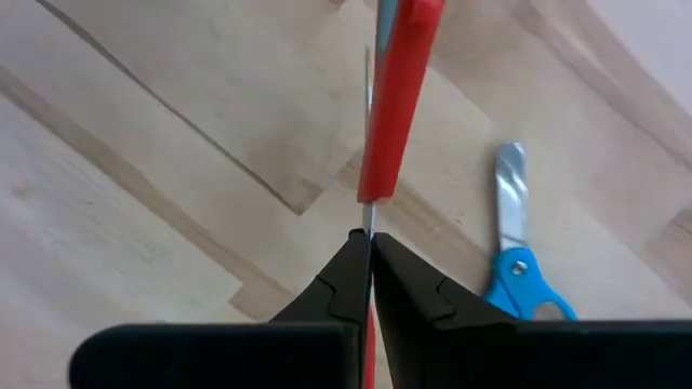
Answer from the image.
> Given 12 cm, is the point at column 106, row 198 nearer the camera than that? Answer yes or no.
no
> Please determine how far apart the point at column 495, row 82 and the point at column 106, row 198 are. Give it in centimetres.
Estimated: 18.2 cm.
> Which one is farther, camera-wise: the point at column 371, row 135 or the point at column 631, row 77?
The point at column 631, row 77 is further away.
